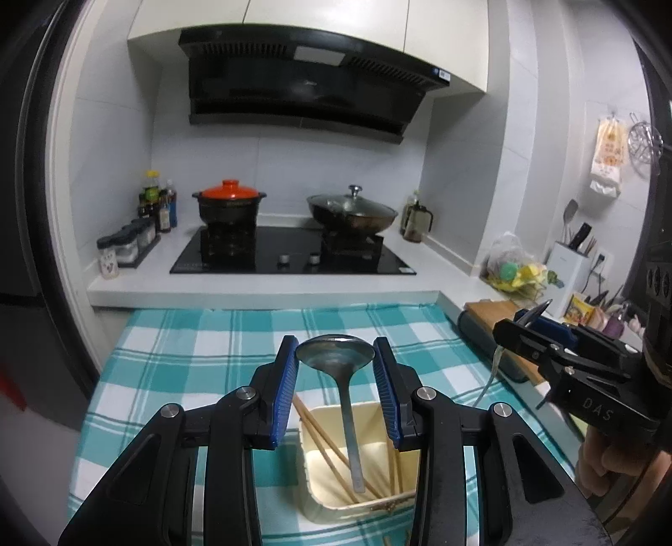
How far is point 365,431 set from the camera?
1.037 feet

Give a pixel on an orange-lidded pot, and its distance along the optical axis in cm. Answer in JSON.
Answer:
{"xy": [229, 204], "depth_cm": 70.2}

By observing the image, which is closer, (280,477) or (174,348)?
(280,477)

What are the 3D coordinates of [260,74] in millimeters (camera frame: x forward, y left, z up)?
(650, 247, 687)

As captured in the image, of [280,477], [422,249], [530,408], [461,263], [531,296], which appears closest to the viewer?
[280,477]

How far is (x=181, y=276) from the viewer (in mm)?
603

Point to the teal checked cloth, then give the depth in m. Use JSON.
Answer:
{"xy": [189, 357], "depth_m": 0.441}

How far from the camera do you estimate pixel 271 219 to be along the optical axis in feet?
3.56

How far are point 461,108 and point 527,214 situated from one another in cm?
51.7

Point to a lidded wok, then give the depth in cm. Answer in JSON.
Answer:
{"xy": [353, 212], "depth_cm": 76.3}

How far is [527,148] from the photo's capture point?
688 millimetres

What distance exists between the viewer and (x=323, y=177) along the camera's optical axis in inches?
42.20

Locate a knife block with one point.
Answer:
[566, 261]

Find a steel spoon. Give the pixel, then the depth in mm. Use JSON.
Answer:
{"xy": [336, 357], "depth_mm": 111}

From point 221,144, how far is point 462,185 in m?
0.99

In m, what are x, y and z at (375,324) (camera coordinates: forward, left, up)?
(0.641, -0.104, -0.115)

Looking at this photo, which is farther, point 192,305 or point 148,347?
point 192,305

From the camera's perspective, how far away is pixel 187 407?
13.51 inches

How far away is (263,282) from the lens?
0.65 m

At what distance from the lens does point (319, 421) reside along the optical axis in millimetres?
271

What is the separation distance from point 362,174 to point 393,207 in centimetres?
23.1

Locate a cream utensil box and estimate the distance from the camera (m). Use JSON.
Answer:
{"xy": [318, 482], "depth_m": 0.273}

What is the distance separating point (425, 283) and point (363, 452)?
22.04 inches
